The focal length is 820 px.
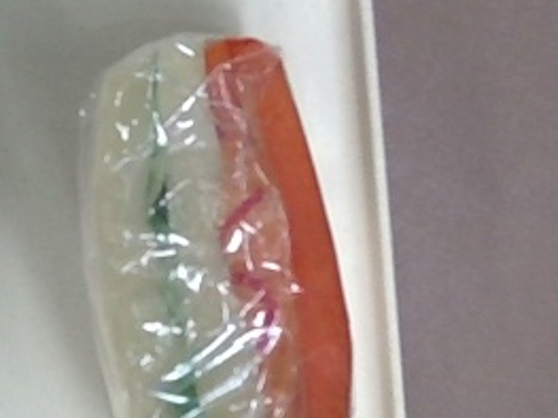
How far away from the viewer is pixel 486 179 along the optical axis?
24.6cm

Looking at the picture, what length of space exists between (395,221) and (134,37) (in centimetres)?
9.3

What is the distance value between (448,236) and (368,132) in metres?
0.041

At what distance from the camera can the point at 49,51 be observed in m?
0.229

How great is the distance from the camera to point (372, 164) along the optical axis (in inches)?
9.50

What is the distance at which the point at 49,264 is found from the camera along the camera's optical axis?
24.1cm

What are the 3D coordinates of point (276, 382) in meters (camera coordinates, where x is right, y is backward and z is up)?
(0.000, -0.134, -0.028)

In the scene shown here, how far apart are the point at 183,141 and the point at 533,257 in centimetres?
14.1

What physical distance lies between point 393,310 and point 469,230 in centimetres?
3.4

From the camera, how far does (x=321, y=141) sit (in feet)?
0.783

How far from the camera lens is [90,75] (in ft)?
0.758

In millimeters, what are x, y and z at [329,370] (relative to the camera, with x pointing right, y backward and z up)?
(9, -139, -27)

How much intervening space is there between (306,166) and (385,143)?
8.8cm

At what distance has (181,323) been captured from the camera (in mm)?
139

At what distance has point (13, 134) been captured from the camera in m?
0.233

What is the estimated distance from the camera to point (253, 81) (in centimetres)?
16.3

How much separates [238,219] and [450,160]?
115mm

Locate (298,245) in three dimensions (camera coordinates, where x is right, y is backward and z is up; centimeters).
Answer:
(0.3, -14.8, -0.6)
